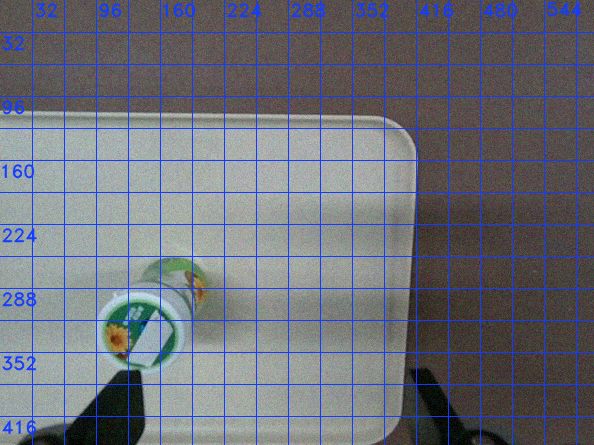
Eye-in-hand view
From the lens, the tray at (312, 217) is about 35 centimetres away.
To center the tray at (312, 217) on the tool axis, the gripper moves 1 centimetre to the right and 3 centimetres up.
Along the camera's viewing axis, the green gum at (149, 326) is 27 centimetres out.
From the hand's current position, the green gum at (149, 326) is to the left.
